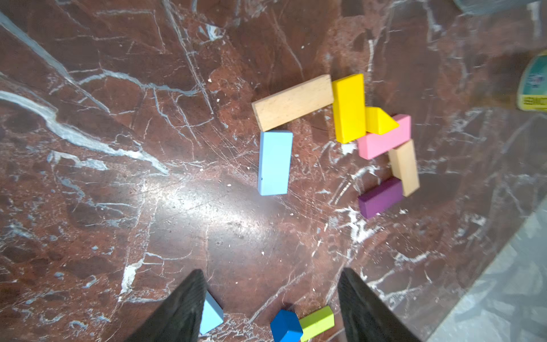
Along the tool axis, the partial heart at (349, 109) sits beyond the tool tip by 138 mm.
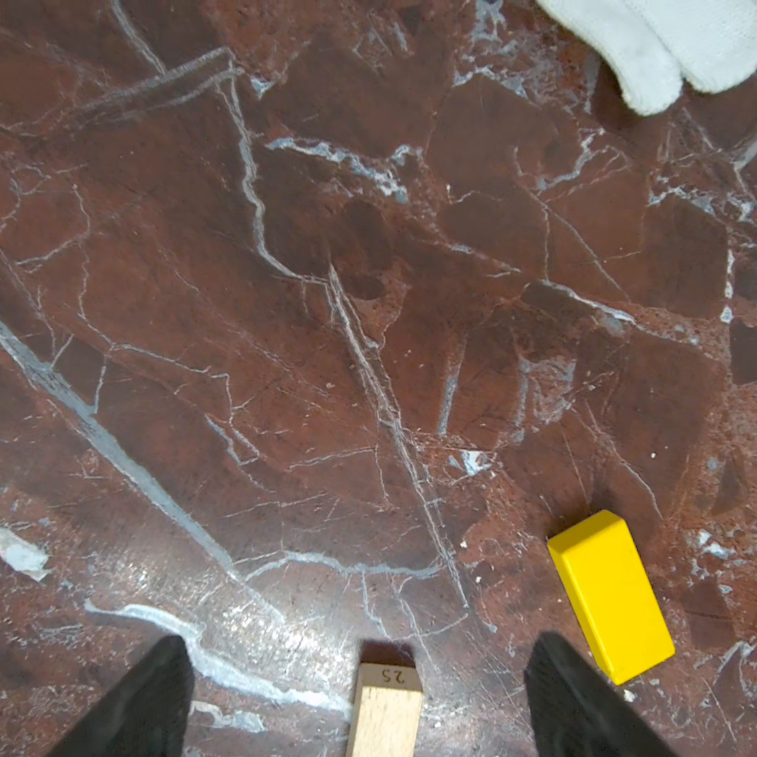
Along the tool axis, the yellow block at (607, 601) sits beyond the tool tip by 65 mm.
